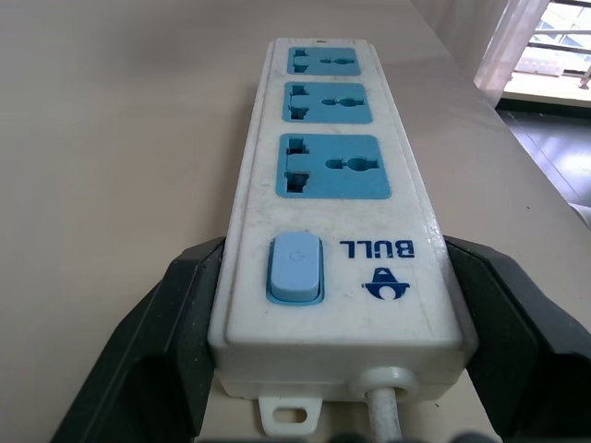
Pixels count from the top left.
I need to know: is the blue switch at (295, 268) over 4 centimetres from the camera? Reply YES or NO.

YES

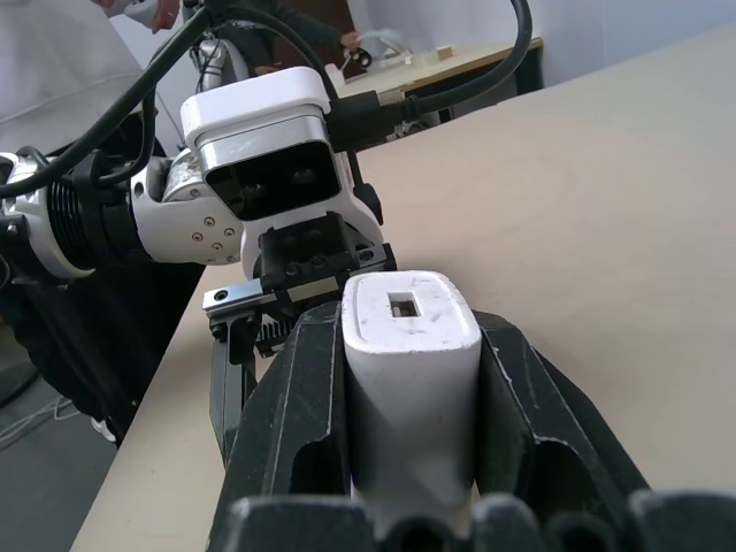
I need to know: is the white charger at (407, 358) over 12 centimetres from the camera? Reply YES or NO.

NO

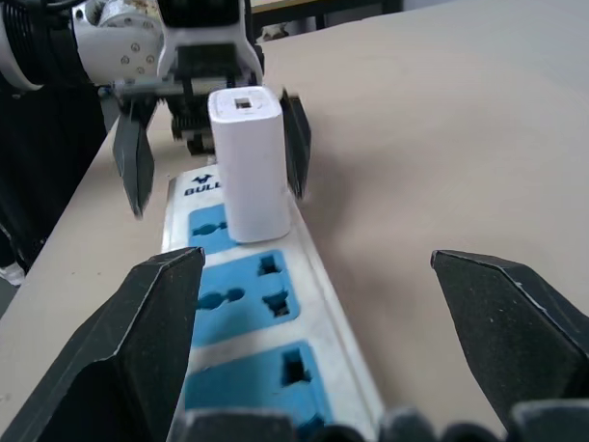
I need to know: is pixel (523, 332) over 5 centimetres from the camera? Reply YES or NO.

YES

